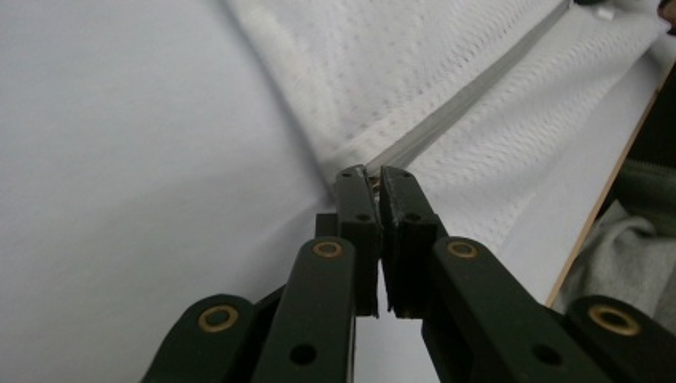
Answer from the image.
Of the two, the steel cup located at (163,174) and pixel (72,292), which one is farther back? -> I can't spot any steel cup.
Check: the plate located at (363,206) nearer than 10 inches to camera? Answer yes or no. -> I don't see any plate in this image.
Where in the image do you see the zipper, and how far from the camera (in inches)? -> (463,99), 7.0 inches
